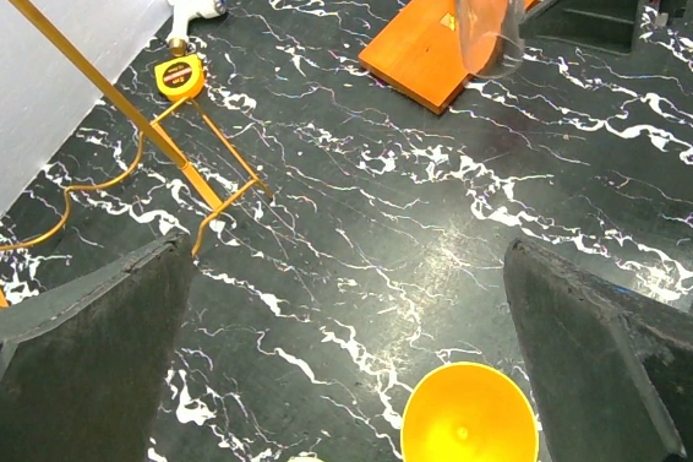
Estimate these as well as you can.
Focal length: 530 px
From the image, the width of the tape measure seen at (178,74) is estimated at 6.0 cm.
